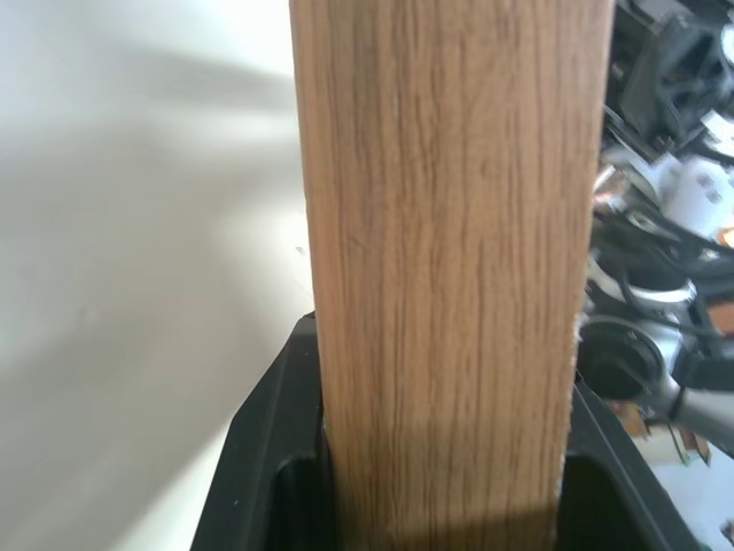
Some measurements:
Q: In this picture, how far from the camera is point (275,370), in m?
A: That's 0.070 meters.
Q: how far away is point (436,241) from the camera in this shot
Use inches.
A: About 2.0 inches.
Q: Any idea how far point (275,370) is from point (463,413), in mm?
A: Roughly 30 millimeters.
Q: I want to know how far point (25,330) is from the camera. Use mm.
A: I'd say 114 millimeters.
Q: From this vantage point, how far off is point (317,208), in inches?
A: It's roughly 2.0 inches from the lens.
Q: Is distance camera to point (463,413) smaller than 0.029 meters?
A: No.
